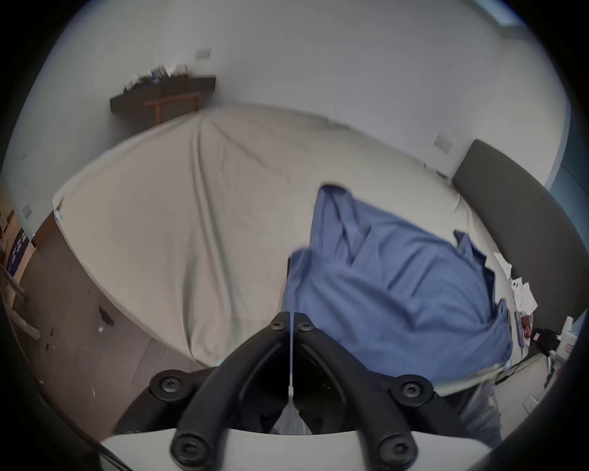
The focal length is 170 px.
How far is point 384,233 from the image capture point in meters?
0.326

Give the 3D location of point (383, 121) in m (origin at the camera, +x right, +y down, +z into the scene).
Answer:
(0.681, -0.880, 1.036)

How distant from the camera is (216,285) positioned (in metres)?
0.202

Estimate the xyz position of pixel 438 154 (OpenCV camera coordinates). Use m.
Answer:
(1.208, -0.688, 1.034)

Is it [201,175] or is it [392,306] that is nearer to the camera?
[392,306]

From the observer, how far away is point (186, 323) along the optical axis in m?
0.160

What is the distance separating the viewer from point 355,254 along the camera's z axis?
276mm

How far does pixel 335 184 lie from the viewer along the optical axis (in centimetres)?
42.5

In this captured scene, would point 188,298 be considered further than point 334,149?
No

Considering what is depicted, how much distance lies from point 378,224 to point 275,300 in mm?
263

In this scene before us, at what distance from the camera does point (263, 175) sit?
38.6cm

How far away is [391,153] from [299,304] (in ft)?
3.724

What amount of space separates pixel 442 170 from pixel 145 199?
1882mm

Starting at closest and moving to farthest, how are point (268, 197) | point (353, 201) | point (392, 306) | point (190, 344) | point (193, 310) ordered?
point (190, 344) < point (193, 310) < point (392, 306) < point (268, 197) < point (353, 201)

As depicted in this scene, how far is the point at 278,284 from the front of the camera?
0.225 metres

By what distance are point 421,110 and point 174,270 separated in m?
1.647

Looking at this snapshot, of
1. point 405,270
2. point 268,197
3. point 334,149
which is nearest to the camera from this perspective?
point 405,270

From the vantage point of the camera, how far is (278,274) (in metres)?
0.234

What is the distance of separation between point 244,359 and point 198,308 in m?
0.158

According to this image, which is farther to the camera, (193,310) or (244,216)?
(244,216)

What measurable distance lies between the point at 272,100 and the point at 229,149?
1.073 metres

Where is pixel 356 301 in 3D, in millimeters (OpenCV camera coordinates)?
(81, 86, 212)

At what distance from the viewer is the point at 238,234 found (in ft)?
0.865
